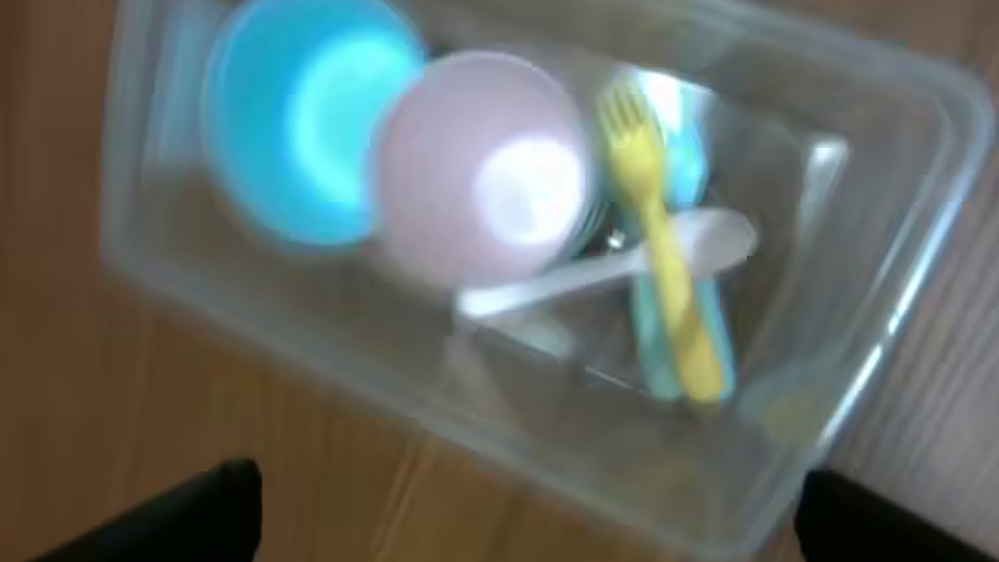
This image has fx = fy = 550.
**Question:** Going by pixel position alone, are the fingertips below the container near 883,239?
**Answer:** Yes.

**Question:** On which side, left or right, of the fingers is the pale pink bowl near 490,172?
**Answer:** left

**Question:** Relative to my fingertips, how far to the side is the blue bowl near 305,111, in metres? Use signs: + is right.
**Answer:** -0.127

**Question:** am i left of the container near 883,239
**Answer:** Yes.

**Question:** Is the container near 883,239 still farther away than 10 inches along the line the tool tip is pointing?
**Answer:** No.

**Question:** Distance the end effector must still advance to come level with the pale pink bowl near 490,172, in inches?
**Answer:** 3.8

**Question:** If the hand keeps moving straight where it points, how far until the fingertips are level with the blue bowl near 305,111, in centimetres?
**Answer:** 24.3

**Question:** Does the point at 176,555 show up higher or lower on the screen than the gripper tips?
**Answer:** Lower.

